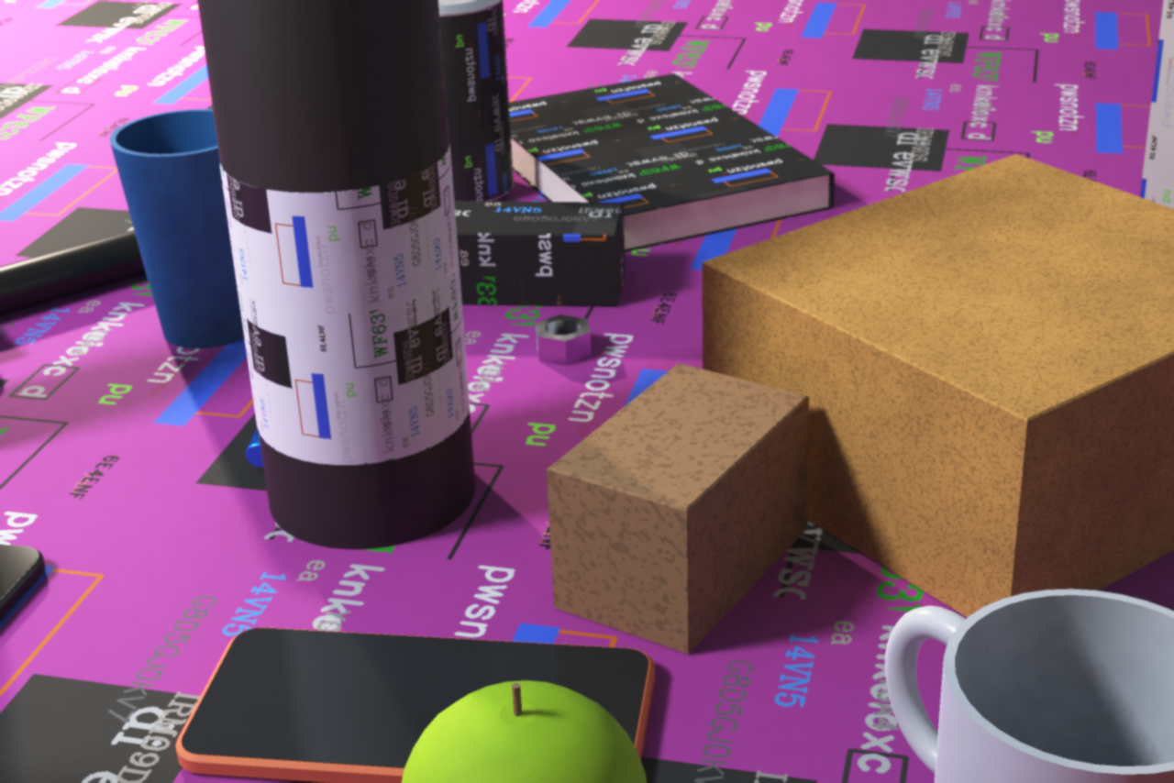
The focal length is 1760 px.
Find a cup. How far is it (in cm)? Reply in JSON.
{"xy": [182, 224], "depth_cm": 84.2}
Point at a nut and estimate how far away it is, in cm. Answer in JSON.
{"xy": [563, 339], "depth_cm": 84.5}
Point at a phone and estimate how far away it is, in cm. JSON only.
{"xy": [376, 698], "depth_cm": 61.5}
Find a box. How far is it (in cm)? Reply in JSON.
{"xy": [973, 376], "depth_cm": 62.8}
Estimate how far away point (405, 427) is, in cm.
69.4
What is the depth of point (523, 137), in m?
1.07
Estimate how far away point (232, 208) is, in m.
0.67
